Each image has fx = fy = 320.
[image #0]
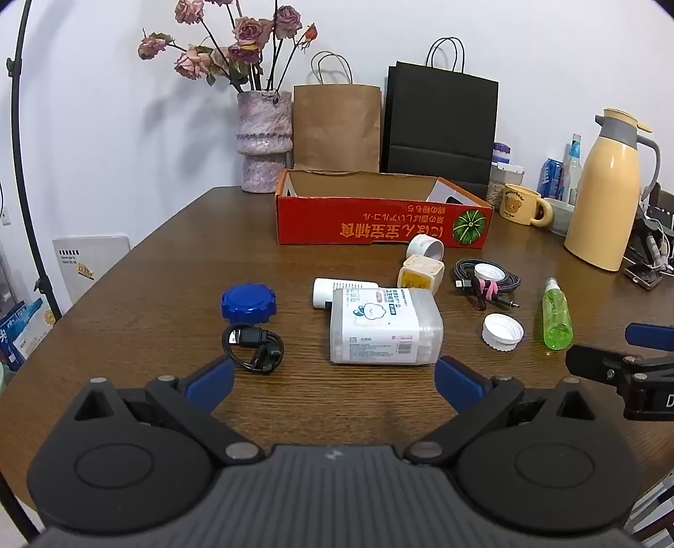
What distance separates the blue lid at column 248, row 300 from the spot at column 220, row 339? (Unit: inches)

It comes to 2 in.

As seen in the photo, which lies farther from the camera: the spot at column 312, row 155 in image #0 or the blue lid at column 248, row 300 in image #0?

The spot at column 312, row 155 in image #0, it's more distant.

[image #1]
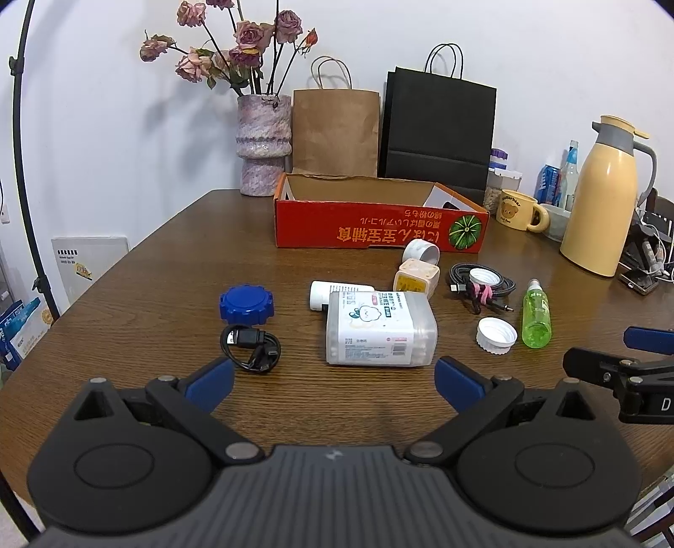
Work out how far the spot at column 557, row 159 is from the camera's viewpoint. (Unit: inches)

29 in.

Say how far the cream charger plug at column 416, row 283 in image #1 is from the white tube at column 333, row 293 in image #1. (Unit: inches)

Approximately 4 in.

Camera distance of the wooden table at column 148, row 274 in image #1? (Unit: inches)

Looks like 14 in.

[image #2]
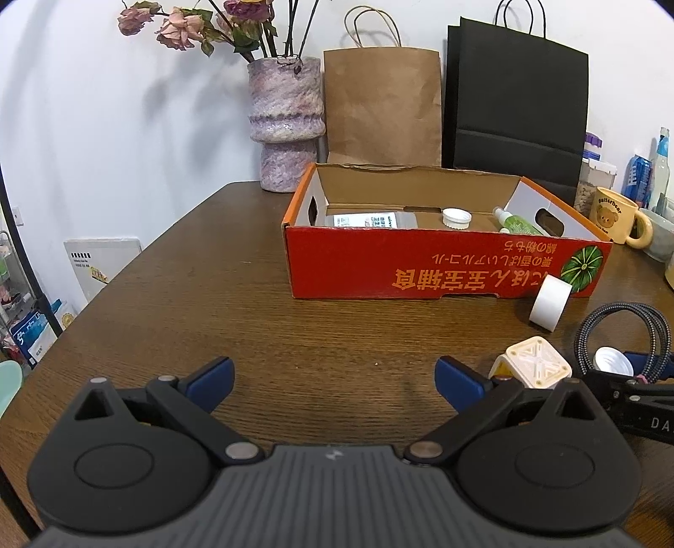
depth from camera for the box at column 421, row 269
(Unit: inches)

The box at column 421, row 269 sits about 10 in away.

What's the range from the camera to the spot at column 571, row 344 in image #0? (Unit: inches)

The camera is 10 in from the spot at column 571, row 344 in image #0.

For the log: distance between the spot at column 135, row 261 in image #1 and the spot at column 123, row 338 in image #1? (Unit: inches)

Somewhere around 7 in.

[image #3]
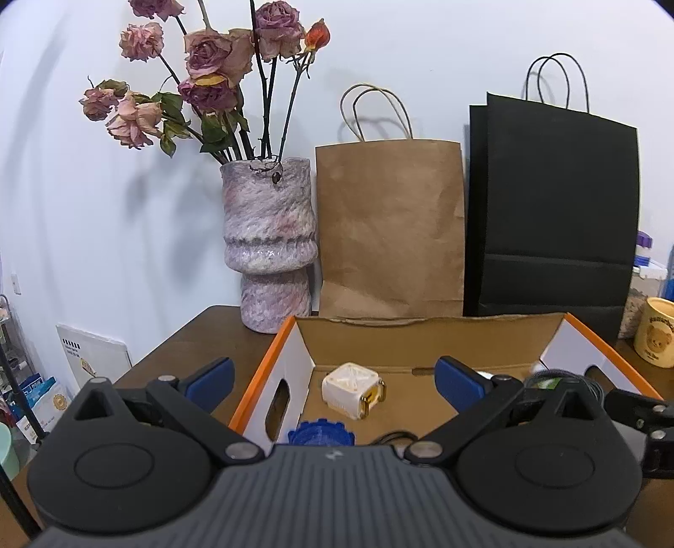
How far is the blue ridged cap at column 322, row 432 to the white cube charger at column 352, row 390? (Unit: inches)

roughly 2 in

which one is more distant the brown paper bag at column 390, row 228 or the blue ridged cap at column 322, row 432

I think the brown paper bag.

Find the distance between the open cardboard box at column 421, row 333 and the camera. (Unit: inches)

Looks like 13 in.

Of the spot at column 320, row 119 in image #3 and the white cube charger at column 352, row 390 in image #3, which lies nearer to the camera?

The white cube charger at column 352, row 390 in image #3 is the nearer one.

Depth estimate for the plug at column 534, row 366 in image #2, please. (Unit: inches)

I'd estimate 6 in.

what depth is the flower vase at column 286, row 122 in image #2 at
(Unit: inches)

I'd say 18 in.

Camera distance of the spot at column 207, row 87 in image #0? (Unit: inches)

It's roughly 25 in from the lens.

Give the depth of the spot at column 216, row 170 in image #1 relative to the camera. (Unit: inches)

Somewhere near 30 in.

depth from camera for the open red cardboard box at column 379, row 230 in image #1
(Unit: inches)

17 in.

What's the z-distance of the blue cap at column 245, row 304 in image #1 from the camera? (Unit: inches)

The camera is 11 in from the blue cap at column 245, row 304 in image #1.

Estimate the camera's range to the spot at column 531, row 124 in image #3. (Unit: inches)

The depth is 11 in.

